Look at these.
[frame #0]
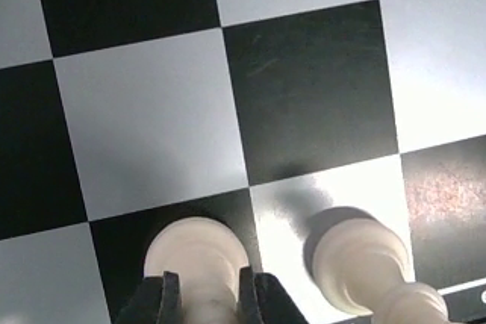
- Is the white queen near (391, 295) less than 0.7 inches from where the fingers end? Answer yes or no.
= no
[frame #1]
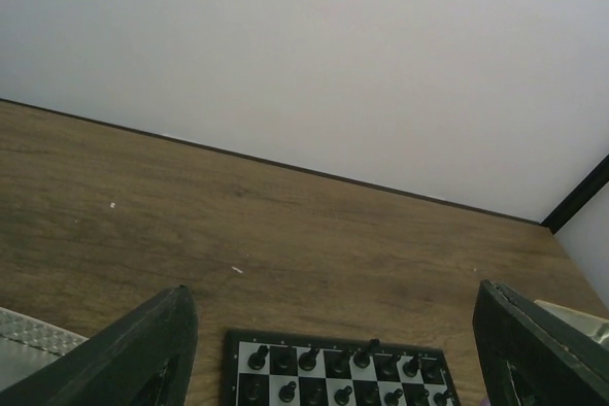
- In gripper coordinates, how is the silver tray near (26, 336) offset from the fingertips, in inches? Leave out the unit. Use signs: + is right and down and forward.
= -10.9, 8.7, 7.4
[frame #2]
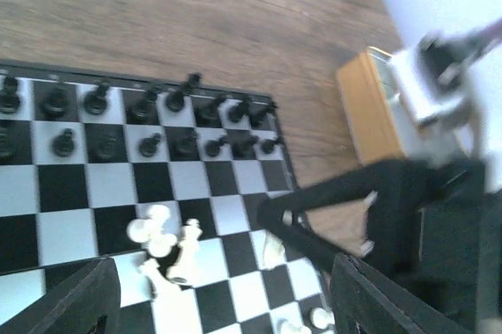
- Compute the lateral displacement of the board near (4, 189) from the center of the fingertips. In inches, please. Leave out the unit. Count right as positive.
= -5.2
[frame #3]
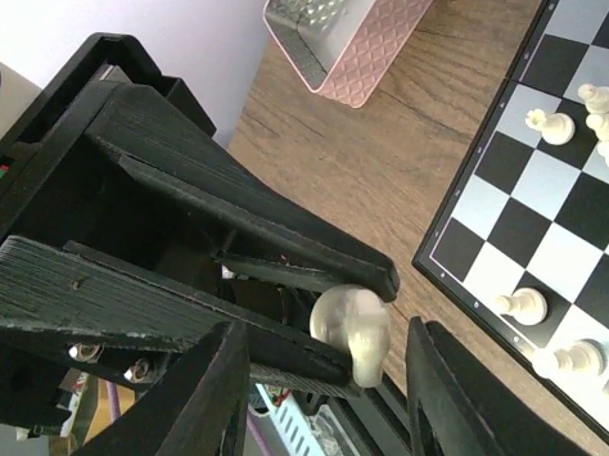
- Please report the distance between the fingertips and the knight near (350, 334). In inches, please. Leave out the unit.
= 0.4
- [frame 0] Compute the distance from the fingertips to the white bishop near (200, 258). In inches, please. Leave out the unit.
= 0.5
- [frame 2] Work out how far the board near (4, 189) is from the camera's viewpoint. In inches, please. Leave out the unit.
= 8.1
